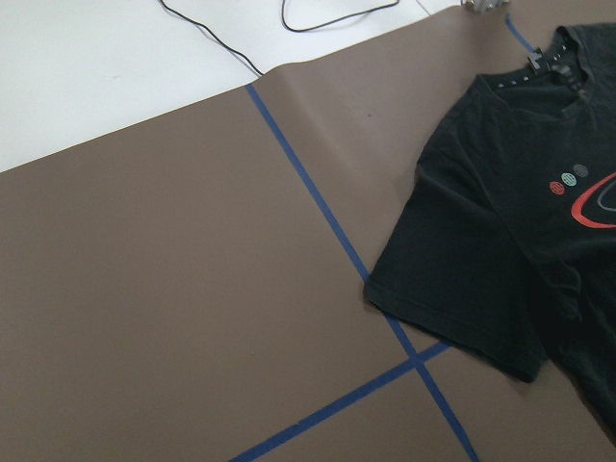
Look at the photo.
The camera's distance to the spot at 330,34 comes out to 33.3 in.
The camera's distance to the spot at 298,31 comes out to 33.2 in.
The camera's distance to the spot at 90,332 comes out to 16.6 in.
The camera's distance to the spot at 534,191 comes out to 21.5 in.
The camera's distance to the spot at 522,307 comes out to 18.3 in.
The camera's distance to the spot at 497,78 comes out to 24.6 in.
